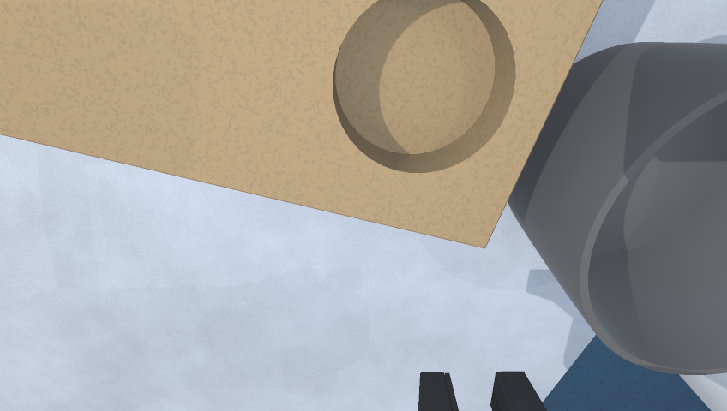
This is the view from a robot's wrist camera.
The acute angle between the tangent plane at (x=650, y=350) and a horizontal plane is 90 deg.
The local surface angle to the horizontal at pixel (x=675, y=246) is 87 deg.
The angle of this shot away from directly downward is 26 deg.
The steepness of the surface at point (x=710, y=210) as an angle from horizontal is 87 deg.
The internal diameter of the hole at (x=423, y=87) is 4cm.
